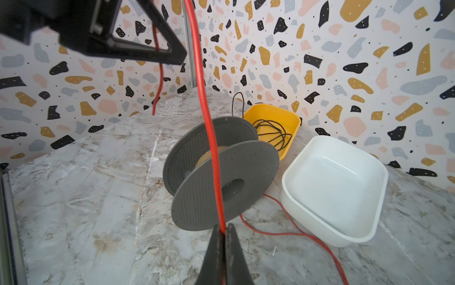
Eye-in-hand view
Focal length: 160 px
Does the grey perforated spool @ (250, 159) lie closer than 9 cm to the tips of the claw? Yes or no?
no
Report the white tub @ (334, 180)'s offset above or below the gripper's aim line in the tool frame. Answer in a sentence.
The up/down offset of the white tub @ (334, 180) from the tool axis, in the gripper's own frame, is 18.0 cm down.
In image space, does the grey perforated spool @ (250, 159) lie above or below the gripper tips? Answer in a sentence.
In the camera image, the grey perforated spool @ (250, 159) is above the gripper tips.
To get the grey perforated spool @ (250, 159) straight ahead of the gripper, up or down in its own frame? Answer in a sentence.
To aim directly at the grey perforated spool @ (250, 159), the end effector must shift, in its own frame, down.
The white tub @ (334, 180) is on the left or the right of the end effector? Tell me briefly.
From what I can see, right.
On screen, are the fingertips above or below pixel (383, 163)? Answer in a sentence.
The fingertips appear below pixel (383, 163) in the image.
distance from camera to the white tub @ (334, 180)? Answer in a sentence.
The white tub @ (334, 180) sits about 40.6 cm away.
